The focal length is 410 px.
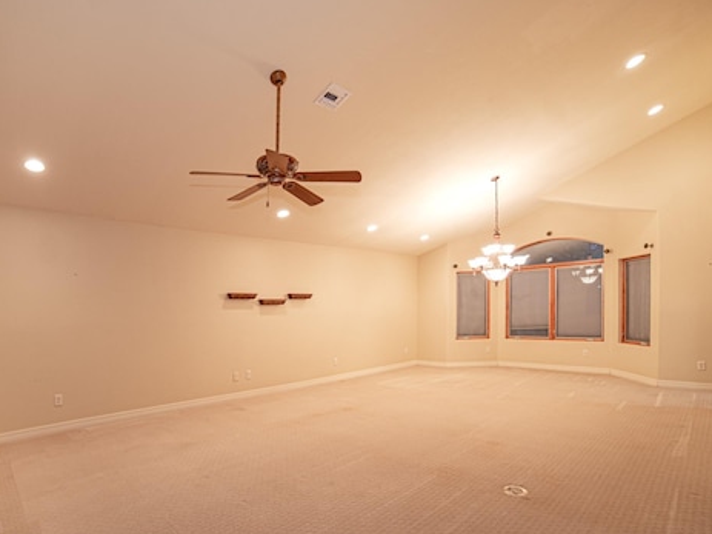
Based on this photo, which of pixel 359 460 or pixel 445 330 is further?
pixel 445 330

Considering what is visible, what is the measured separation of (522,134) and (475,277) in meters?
5.15

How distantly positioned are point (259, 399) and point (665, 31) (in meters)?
6.54

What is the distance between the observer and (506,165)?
253 inches

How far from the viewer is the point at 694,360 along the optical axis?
24.0 ft

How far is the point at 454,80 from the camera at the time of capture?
4.04m

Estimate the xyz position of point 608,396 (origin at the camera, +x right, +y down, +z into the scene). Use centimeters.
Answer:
(391, 206, 684)

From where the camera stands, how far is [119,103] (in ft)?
10.3

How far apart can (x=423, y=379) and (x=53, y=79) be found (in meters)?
7.40

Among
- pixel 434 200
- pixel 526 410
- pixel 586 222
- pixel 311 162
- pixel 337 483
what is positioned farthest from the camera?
pixel 586 222

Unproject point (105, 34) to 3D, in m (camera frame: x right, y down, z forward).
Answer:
(-1.60, -1.47, 2.52)

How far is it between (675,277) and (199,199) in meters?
7.73

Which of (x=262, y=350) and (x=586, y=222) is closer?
(x=262, y=350)

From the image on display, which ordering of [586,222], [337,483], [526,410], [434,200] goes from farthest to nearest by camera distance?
[586,222]
[434,200]
[526,410]
[337,483]

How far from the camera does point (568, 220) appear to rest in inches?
366

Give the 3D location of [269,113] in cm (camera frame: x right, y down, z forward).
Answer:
(-79, -136, 366)

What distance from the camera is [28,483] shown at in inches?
120

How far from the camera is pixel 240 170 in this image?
445cm

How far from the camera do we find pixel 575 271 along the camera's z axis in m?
9.56

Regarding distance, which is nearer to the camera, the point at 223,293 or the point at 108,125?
the point at 108,125

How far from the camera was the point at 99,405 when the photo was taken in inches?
187

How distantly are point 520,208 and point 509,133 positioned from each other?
13.1 feet

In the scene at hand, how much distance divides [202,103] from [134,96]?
517 mm
